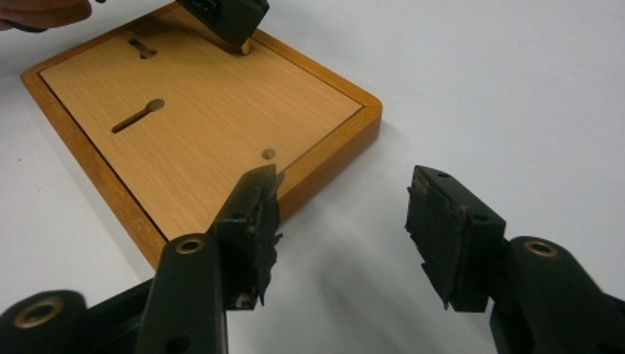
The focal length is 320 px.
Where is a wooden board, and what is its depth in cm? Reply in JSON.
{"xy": [261, 108], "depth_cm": 15.4}
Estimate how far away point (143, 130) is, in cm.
15.0
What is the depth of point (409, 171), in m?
0.154
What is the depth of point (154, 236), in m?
0.116
